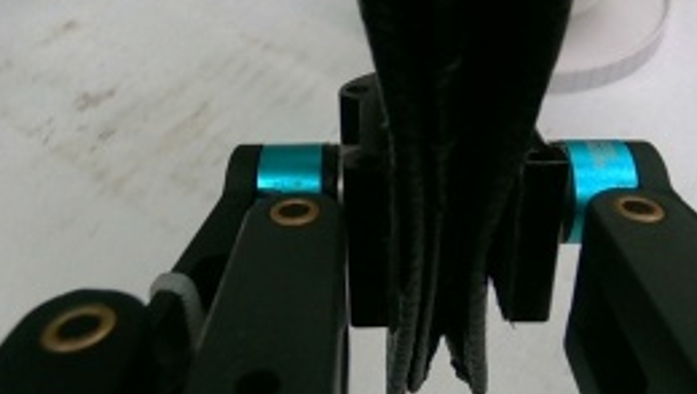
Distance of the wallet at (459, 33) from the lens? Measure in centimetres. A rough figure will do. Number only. 6
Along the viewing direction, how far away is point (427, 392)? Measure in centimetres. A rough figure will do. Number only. 22
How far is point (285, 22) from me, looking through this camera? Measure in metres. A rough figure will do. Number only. 0.35
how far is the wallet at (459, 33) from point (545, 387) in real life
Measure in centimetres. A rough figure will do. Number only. 19
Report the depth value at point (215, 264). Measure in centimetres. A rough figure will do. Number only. 8
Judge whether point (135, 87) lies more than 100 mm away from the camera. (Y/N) Y
